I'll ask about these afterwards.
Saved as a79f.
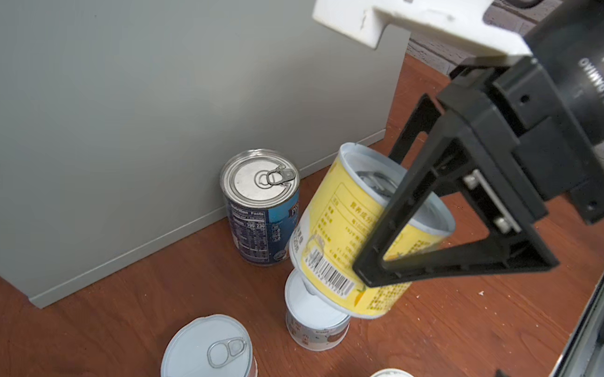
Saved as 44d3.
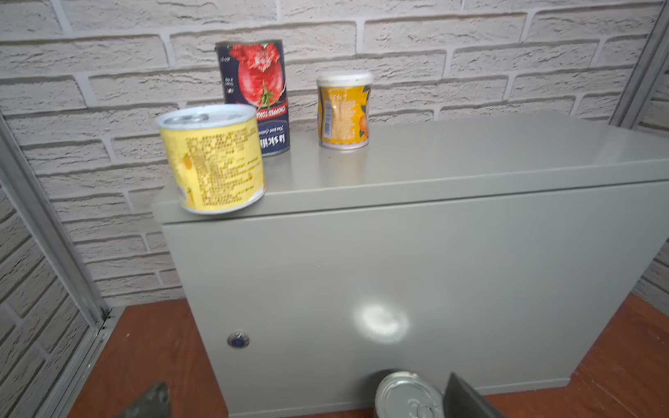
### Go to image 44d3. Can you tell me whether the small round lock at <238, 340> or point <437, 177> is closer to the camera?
point <437, 177>

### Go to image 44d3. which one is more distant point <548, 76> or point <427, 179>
point <548, 76>

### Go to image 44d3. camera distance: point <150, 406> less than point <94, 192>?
Yes

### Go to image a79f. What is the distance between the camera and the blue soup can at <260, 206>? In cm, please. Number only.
32.5

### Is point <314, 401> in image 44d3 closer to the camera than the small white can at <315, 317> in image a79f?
No

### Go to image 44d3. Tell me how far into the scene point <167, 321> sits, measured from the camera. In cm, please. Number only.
55.0

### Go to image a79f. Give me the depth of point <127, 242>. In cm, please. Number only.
38.3

